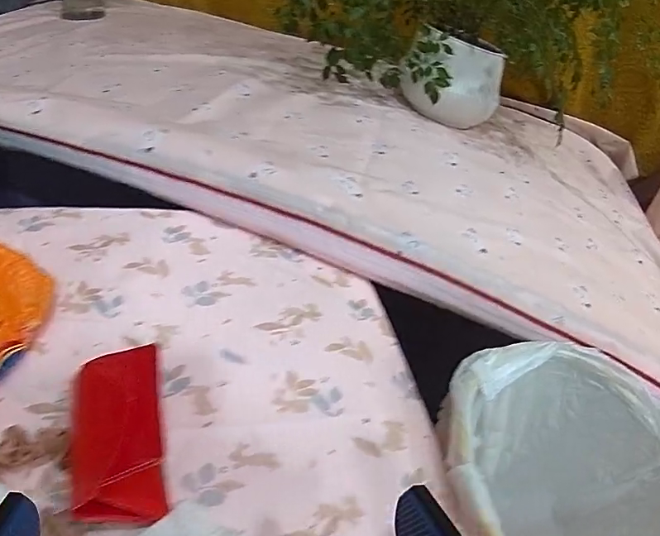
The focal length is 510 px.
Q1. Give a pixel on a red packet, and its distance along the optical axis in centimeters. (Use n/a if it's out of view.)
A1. (121, 448), 20 centimetres

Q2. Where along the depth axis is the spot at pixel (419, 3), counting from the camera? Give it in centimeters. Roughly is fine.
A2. about 73 centimetres

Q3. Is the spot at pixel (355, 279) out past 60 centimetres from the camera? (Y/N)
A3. N

